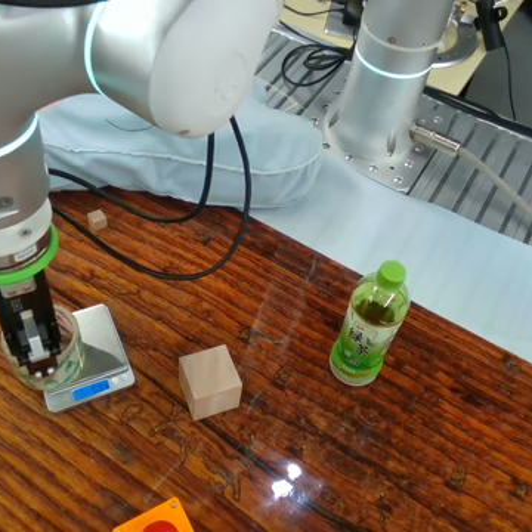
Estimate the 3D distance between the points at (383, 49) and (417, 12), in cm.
7.6
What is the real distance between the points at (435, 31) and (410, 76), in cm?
7.6
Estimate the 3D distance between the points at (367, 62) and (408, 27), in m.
0.093
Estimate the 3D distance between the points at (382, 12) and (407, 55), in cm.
7.2
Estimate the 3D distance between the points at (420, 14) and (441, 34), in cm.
6.6
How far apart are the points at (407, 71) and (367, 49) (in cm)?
6.9
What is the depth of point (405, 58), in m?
0.990
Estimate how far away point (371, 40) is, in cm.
99.7
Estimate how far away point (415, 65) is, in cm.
100.4
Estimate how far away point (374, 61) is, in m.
1.013
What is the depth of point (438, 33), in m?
0.972
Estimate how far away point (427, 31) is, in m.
0.958
